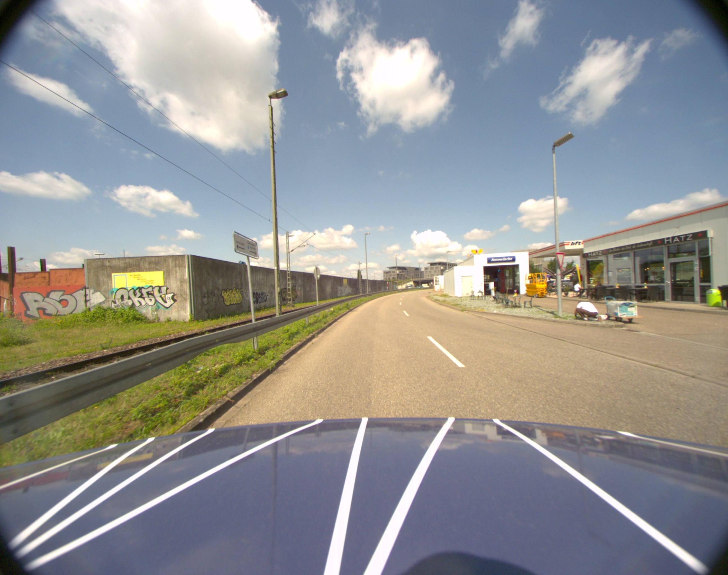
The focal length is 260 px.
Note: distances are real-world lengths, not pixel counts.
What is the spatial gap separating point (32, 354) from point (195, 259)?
8274mm

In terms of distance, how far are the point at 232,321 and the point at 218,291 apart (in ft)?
11.1

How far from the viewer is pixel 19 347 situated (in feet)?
29.7

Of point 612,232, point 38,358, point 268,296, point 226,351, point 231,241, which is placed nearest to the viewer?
point 226,351

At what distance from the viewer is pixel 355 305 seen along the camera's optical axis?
68.4ft

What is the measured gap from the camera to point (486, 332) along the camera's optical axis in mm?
8852

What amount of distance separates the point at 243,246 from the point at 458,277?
25859 mm

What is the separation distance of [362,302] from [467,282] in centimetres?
1183

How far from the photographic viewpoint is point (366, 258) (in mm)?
40465

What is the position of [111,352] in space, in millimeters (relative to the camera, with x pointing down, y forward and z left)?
(2036, 8404, 8356)

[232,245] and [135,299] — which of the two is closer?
[232,245]

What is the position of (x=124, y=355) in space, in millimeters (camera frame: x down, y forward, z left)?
(2044, 8068, 7609)

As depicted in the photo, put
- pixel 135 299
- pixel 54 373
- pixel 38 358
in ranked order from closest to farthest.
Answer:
1. pixel 54 373
2. pixel 38 358
3. pixel 135 299

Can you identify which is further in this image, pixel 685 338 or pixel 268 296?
pixel 268 296

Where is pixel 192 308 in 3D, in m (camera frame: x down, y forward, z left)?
(1.06, 15.10, 10.19)

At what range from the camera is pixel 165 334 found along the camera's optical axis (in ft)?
38.8

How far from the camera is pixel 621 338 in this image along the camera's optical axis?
24.1ft

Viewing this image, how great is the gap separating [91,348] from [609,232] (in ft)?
90.8

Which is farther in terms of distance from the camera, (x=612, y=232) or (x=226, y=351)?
(x=612, y=232)

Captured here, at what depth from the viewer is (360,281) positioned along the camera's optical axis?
6334 cm

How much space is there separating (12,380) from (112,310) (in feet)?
36.9

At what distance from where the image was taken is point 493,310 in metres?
14.8

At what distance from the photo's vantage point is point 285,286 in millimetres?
28566
